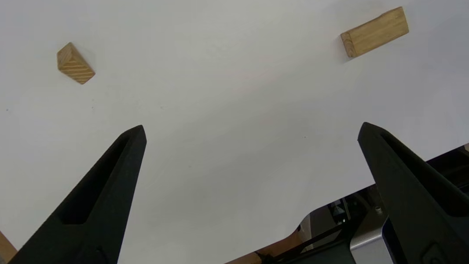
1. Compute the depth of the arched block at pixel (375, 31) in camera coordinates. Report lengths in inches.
Around 12.1 in.
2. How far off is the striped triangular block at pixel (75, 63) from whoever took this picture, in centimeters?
34.5 cm from the camera.
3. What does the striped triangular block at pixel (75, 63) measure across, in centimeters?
That'd be about 3.2 cm.
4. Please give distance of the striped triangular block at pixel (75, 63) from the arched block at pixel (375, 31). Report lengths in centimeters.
My estimate is 35.1 cm.
